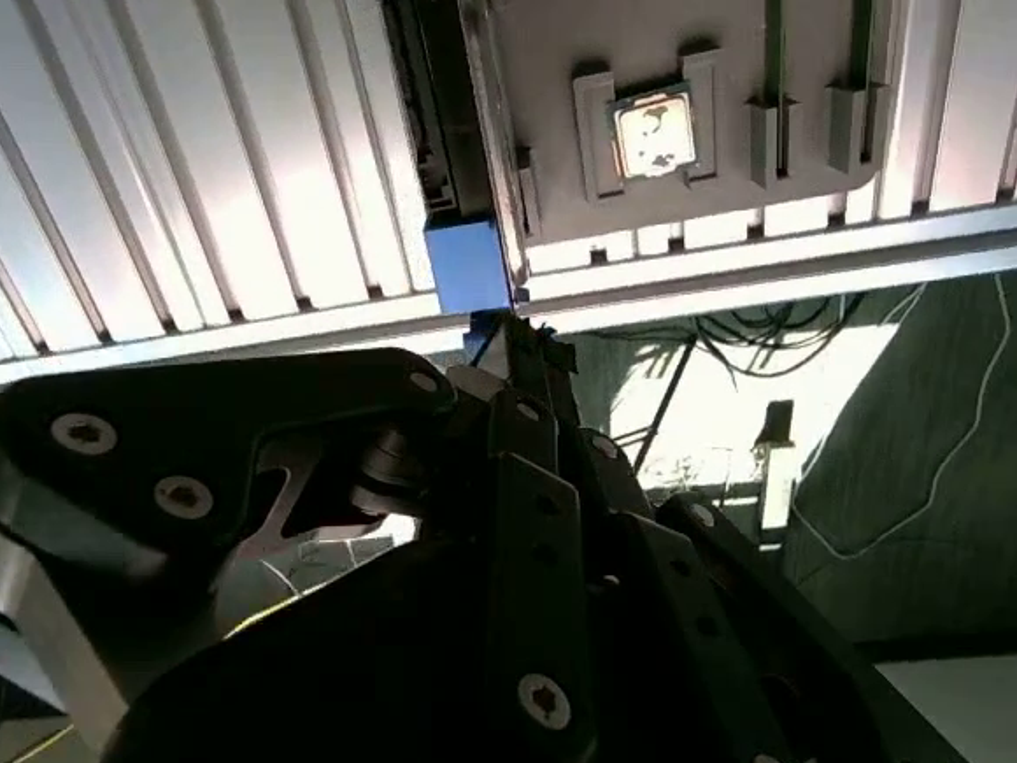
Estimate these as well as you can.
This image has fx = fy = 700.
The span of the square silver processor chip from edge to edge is 1.3 in.
